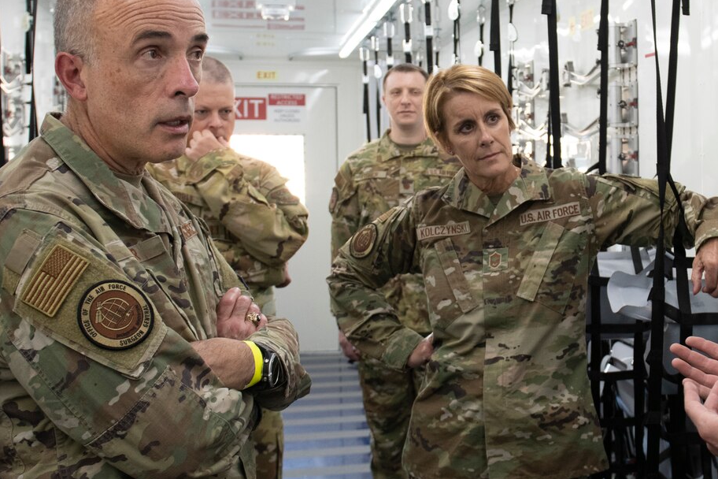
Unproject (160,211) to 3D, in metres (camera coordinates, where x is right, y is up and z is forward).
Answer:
(-0.36, 0.05, 1.75)

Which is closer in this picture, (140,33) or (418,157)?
(140,33)

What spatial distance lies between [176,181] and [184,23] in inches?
75.4

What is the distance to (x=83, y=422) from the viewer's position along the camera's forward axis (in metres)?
1.39

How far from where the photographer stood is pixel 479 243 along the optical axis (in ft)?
7.60

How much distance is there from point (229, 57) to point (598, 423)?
298 inches

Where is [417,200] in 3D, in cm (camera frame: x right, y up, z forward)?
(17, 11, 252)

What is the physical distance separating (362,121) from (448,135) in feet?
22.8

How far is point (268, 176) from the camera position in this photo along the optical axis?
3.60 metres

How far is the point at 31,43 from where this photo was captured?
3.48m

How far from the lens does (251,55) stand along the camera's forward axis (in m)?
9.17

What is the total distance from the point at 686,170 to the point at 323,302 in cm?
585

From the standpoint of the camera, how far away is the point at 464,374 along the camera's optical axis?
7.42 ft

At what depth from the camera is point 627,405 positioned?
128 inches

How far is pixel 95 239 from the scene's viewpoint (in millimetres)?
1488

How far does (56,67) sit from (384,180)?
2513 millimetres

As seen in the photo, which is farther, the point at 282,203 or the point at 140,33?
the point at 282,203

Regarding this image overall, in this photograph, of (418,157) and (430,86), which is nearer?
(430,86)

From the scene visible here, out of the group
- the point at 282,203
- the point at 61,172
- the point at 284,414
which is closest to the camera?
the point at 61,172

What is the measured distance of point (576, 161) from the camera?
5.00 metres

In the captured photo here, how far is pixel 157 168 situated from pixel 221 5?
3.58 metres

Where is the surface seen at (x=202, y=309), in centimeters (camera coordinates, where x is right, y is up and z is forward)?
(-28, -13, 173)

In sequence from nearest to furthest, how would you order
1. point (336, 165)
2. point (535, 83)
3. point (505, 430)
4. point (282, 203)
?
point (505, 430), point (282, 203), point (535, 83), point (336, 165)
